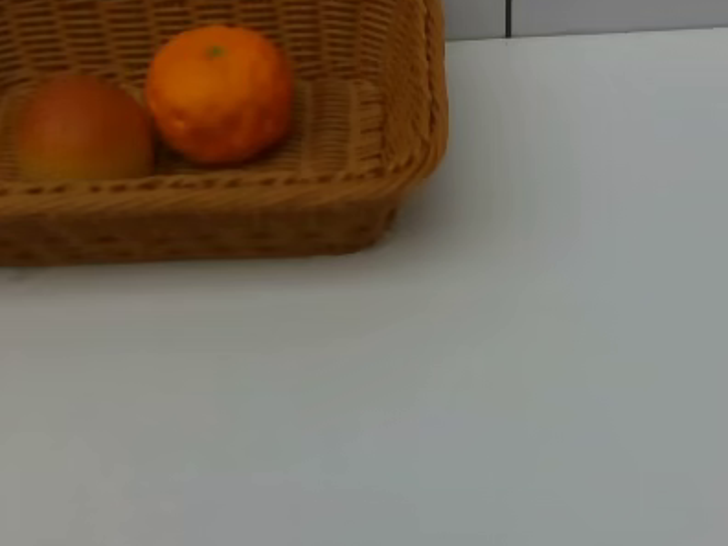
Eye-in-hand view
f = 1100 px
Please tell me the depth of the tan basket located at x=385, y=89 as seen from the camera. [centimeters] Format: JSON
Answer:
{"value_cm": 63.3}
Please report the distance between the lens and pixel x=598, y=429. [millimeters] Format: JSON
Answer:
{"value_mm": 465}
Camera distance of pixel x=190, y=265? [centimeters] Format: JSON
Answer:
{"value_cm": 56.4}
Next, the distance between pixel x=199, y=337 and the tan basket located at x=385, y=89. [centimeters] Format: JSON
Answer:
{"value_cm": 19.3}
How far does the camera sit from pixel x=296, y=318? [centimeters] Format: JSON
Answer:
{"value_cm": 52.9}
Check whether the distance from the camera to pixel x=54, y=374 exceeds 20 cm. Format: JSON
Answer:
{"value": true}
